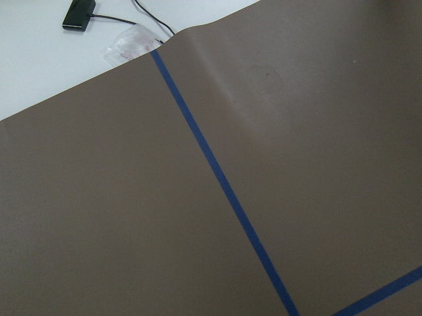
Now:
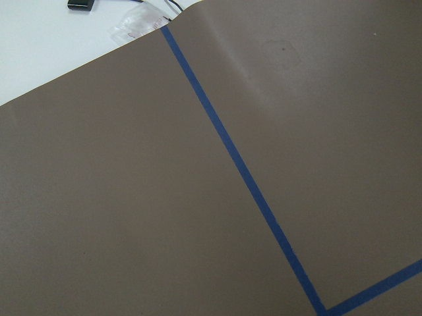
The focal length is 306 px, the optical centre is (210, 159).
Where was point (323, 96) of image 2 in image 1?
[304, 120]
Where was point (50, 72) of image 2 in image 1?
[43, 90]
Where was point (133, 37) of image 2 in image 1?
[126, 58]
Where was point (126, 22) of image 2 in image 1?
[119, 43]
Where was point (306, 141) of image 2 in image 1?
[288, 162]
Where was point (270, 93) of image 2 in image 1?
[254, 116]
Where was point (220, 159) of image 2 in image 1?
[205, 179]
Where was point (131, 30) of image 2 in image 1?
[124, 51]
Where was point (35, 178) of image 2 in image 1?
[25, 195]
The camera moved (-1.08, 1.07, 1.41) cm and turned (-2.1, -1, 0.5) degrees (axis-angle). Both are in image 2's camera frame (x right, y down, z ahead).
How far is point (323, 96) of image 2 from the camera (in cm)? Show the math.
Same point in image 1: (304, 120)
Lens distortion: small
Without the rotation = (304, 120) rotated by (2.1, 1, -0.5) degrees = (310, 107)
Disparity in x = 310 - 323 = -13 px
Pixels from centre = 310 - 210 = 100 px
Depth = (focal length * move right - pixels from centre * move ahead) / disparity = (306 * (-1.08) - 100 * 1.41) / (-13) = (-330.48 - 141) / (-13) = -471.48 / (-13) = 36.3 cm
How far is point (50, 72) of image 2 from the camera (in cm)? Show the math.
Same point in image 1: (43, 90)
Lens distortion: small
Without the rotation = (43, 90) rotated by (2.1, 1, -0.5) degrees = (48, 80)
Disparity in y = 80 - 72 = 8 px, too small to triangulate
Depth by eye ~ 51.3 cm
